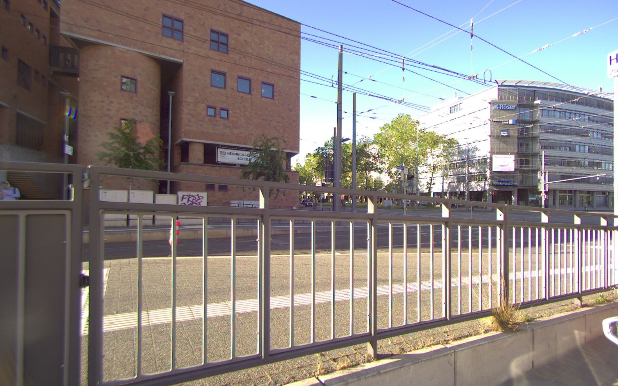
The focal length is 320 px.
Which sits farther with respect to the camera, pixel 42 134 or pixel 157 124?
pixel 42 134

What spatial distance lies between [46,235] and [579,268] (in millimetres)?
12516

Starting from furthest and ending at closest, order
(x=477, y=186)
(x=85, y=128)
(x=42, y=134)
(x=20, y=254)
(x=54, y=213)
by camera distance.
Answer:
(x=477, y=186) > (x=42, y=134) > (x=85, y=128) > (x=54, y=213) > (x=20, y=254)

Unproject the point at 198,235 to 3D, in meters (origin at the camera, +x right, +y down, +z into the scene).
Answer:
(-3.88, 1.33, 10.85)

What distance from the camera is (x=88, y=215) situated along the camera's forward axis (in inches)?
453

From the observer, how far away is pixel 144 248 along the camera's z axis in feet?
27.1

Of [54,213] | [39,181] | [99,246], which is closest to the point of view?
[99,246]

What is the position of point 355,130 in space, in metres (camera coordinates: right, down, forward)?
(4.31, -6.01, 30.69)

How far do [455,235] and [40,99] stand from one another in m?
38.1

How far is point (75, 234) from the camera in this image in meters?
9.11

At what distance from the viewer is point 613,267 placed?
13.6 feet

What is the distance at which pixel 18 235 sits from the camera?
848cm

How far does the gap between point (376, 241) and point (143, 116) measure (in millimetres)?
24362

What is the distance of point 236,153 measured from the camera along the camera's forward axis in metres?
30.9

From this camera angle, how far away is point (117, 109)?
25.2 m

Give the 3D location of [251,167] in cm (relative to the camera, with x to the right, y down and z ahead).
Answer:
(-480, -214, 2545)

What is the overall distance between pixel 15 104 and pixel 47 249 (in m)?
27.8

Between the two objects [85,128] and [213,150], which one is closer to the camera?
[85,128]

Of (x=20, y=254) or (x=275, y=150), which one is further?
(x=275, y=150)

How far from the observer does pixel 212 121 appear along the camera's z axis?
29.4 meters

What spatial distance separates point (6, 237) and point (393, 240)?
36.3 ft

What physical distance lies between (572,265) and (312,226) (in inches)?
369

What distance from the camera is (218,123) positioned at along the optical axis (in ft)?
97.5
